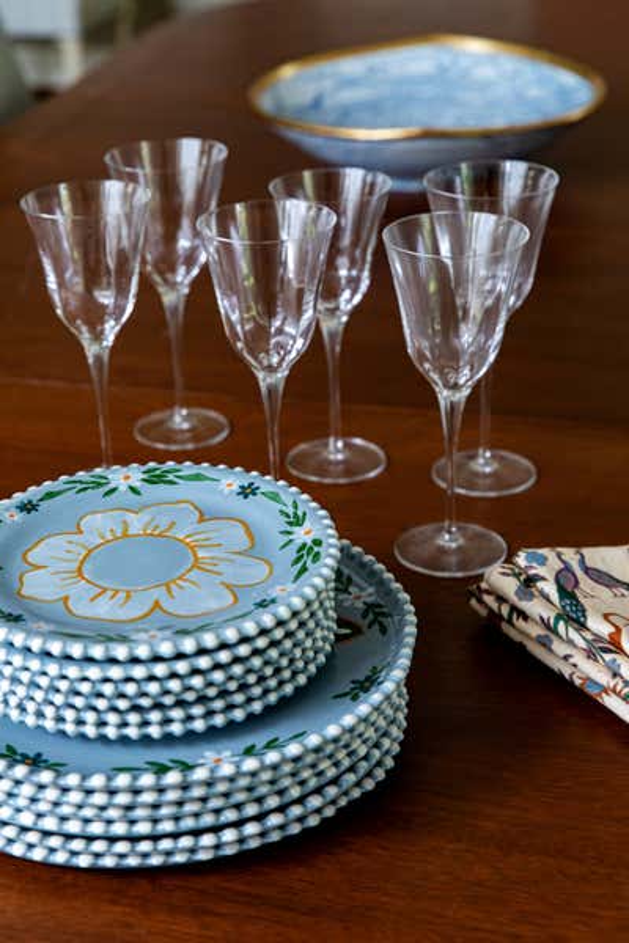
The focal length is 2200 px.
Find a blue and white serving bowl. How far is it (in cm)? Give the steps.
Position in the image: (425, 102)
Edge pixels: (255, 109), (604, 93)
Span in the image = √((604 - 255)² + (109 - 93)²) = 349 px
Real span ≈ 33.9 cm
Depth = focal length · real span / span in the image = 2200 · 33.9 / 349 = 213.7 cm
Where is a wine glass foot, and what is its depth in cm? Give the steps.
Position in the image: (447, 552)
Edge pixels: (393, 549), (505, 550)
Span in the image = √((505 - 393)² + (550 - 549)²) = 112 px
Real span ≈ 6.8 cm
Depth = focal length · real span / span in the image = 2200 · 6.8 / 112 = 133.6 cm
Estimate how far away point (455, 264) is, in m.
1.215
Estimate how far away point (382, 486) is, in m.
1.421
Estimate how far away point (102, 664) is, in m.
1.069
